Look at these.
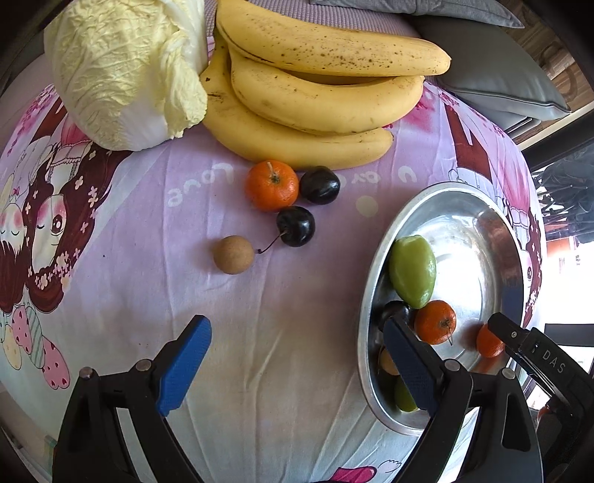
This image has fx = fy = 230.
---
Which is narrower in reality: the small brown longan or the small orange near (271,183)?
small brown longan
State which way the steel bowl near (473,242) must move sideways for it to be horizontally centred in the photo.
left
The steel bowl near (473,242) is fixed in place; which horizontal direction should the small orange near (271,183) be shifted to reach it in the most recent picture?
right
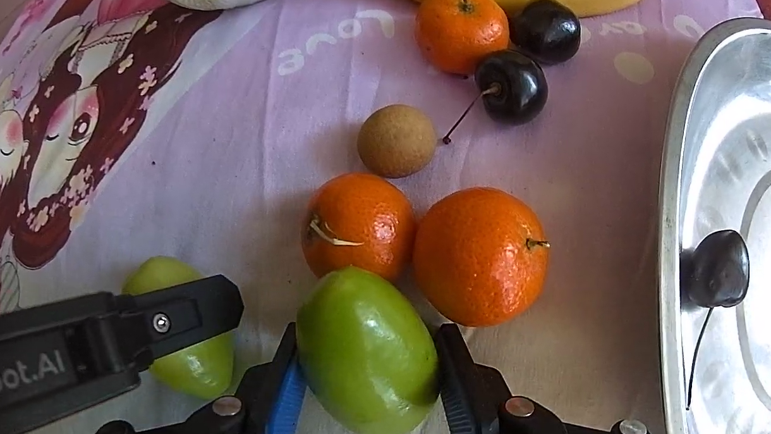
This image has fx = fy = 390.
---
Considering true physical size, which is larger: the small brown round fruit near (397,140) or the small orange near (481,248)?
small orange
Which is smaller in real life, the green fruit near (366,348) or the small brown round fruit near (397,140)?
small brown round fruit
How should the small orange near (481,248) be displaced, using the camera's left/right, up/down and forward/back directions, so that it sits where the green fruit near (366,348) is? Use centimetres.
left 3 / down 2 / back 1
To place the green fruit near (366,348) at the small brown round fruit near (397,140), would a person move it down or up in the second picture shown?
up
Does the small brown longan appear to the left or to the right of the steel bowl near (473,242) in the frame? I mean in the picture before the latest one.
left
